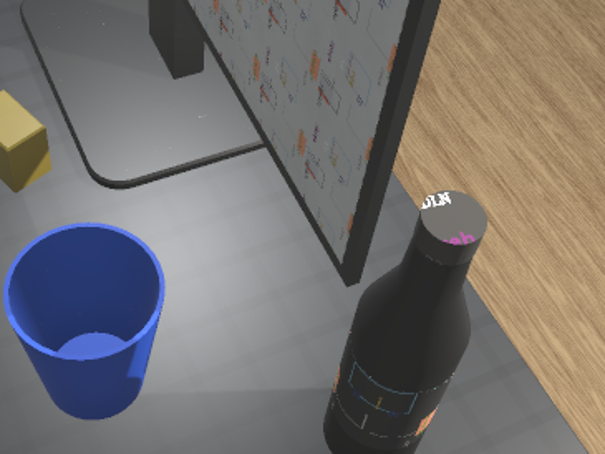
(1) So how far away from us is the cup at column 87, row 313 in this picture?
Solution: 648 mm
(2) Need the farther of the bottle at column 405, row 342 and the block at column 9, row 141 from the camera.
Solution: the block
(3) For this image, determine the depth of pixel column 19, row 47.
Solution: 808 mm
